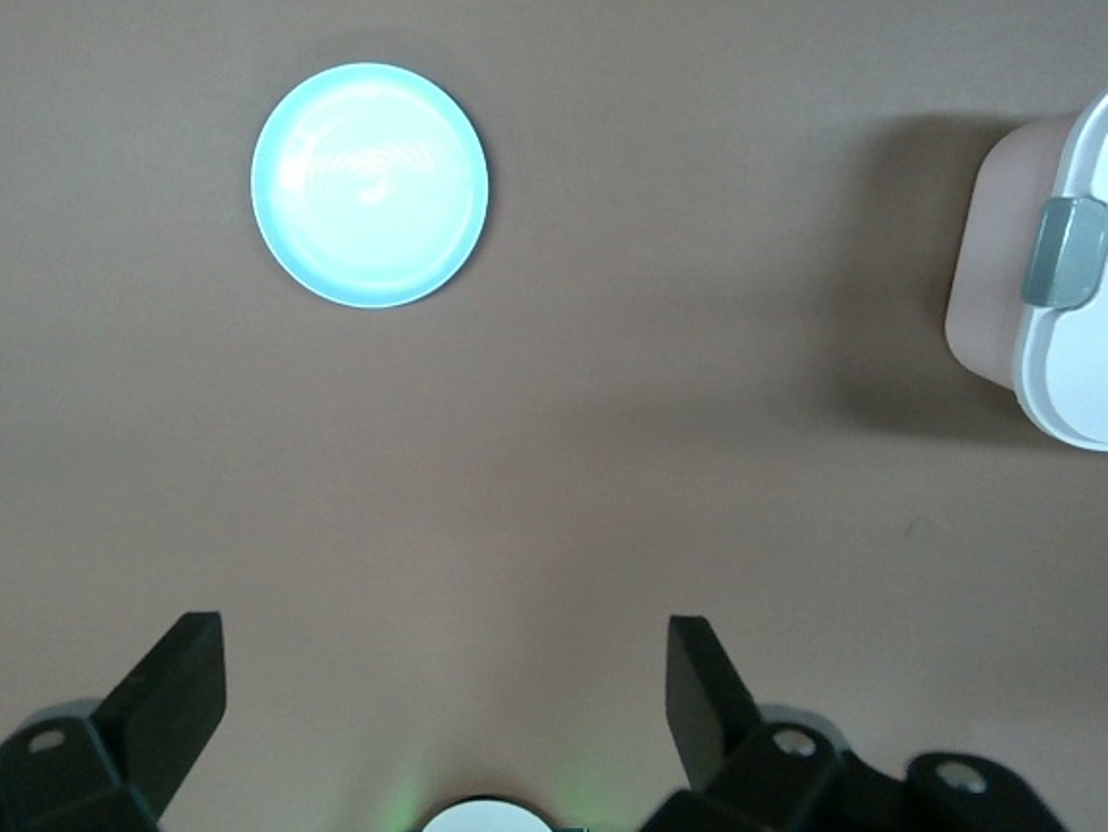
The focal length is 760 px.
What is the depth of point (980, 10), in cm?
55.7
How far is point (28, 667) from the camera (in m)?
0.704
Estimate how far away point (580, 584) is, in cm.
66.8
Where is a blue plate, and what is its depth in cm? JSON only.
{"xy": [366, 160], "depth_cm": 58.8}
